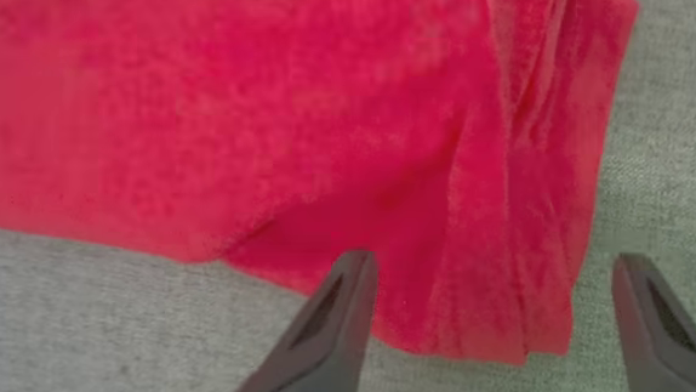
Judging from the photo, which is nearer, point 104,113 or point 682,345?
point 682,345

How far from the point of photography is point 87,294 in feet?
0.51

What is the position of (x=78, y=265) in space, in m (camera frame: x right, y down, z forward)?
(-0.061, 0.016, 0.157)

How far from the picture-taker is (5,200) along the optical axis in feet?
0.51

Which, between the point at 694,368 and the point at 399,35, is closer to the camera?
the point at 694,368

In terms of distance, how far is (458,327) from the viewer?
124 millimetres

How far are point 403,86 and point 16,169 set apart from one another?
91 millimetres

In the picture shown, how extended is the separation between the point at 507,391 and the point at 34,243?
0.12 metres

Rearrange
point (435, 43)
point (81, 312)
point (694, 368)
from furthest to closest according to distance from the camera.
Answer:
point (81, 312) → point (435, 43) → point (694, 368)

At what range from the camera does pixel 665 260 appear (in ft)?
0.41

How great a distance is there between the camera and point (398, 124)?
4.95 inches

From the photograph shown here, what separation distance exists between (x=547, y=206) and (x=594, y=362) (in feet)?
0.12

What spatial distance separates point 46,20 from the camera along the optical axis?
150 millimetres

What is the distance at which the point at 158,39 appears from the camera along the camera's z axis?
143 millimetres

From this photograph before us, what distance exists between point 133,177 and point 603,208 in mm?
105

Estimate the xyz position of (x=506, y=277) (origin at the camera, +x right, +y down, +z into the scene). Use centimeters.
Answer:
(3.1, 1.6, 11.6)

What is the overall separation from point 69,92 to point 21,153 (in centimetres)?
1.8

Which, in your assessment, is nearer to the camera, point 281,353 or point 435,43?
point 281,353

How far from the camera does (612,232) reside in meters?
0.13

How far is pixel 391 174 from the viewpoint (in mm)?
127

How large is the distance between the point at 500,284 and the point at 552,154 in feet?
0.10

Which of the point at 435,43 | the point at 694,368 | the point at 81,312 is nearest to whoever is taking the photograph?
the point at 694,368

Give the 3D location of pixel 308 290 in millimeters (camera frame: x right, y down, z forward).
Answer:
(-8, 21, 137)
